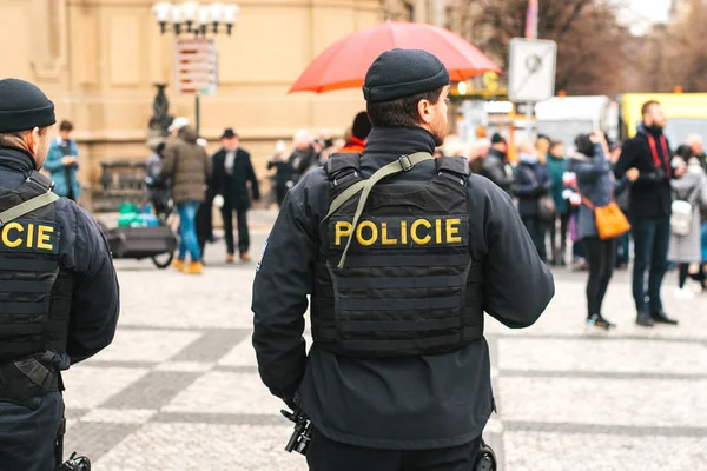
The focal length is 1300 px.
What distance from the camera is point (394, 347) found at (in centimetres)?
347

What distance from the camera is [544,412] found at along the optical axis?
7.55 meters

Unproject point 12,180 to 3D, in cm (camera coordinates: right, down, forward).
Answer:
(-102, -16, 389)

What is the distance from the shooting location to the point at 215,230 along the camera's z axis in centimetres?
2500

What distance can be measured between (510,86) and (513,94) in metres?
0.14

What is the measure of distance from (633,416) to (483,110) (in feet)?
82.1

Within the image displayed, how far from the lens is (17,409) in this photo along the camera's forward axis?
3.76m

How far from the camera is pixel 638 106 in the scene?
27.6 m

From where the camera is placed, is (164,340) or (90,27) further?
(90,27)

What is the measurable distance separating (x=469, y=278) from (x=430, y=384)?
32cm

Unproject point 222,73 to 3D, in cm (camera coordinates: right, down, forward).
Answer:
(-299, -369, 2953)

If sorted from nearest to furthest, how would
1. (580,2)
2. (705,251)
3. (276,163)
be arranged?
(705,251) < (276,163) < (580,2)

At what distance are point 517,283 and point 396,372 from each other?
435mm

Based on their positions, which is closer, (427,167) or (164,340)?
(427,167)

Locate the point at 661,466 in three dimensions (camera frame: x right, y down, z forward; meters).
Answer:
(1.50, 1.13, 6.32)

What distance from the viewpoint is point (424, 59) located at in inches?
141

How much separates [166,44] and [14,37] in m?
3.39

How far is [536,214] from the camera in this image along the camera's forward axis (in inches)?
680

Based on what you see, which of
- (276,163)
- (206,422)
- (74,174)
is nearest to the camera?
(206,422)

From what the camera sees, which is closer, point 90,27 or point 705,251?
point 705,251

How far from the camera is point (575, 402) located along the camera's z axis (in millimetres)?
7871

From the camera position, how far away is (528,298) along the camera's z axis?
3627mm

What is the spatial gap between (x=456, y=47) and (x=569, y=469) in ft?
14.2
